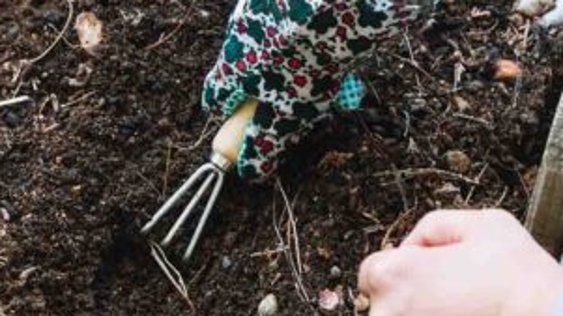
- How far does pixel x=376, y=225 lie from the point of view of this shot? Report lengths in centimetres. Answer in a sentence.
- From the viewpoint of this photo, pixel x=376, y=225 is 123.8 centimetres away.
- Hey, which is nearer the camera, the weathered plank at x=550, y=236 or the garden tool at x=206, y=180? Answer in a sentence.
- Between the weathered plank at x=550, y=236 and the garden tool at x=206, y=180, the one more in the foreground is the weathered plank.
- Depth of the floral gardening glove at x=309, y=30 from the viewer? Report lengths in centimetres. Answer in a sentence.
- The z-distance from the camera to the floral gardening glove at x=309, y=30 is 115.2 centimetres.
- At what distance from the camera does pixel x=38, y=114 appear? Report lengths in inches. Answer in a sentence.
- The camera sees pixel x=38, y=114 at a depth of 50.9 inches.
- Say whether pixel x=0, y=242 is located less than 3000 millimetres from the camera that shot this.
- Yes.
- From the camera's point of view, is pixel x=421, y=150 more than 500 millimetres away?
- Yes.
